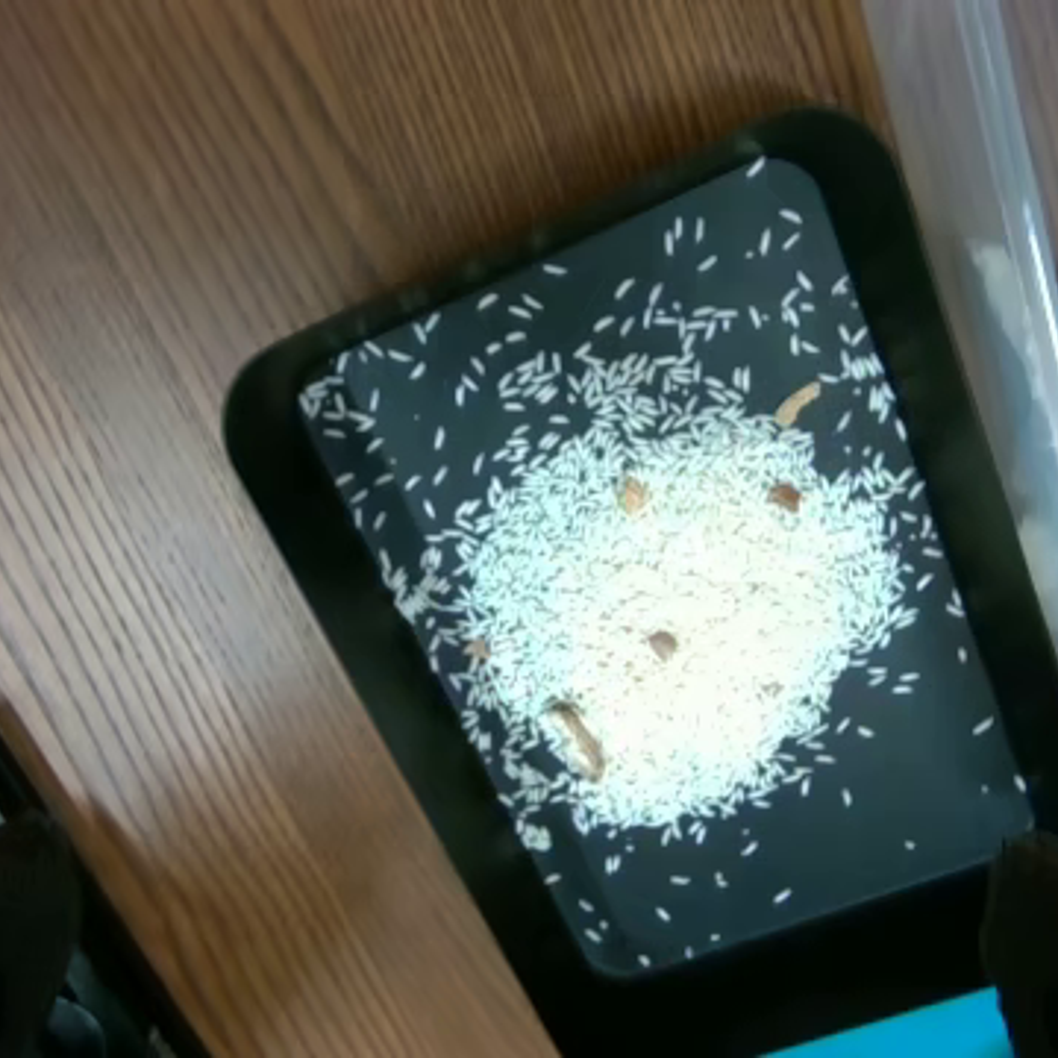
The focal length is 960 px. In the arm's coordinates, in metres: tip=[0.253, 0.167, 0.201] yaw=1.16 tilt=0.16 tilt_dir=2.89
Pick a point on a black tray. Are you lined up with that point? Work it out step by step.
Black tray: at (783, 983)
Spot straight below the gripper: (550, 445)
Offset right in the image ≈ 0.085 m
Offset up in the image ≈ -0.189 m
Image right, in the arm's axes = (cos(yaw), sin(yaw)) = (cos(1.16), sin(1.16)) = (0.399, 0.917)
Image up, in the arm's axes = (-sin(yaw), cos(yaw)) = (-0.917, 0.399)
Move = offset right × image right + offset up × image up = 0.085 × (0.399, 0.917) + (-0.189) × (-0.917, 0.399) = (0.207, 0.003) m
New position = tip + move = (0.253, 0.167) + (0.207, 0.003) = (0.460, 0.170) m
Distance to move = √(0.207² + 0.003²) = 0.207 m
Lined up (within 0.02 m)? 0.207 ≥ 0.02, so no
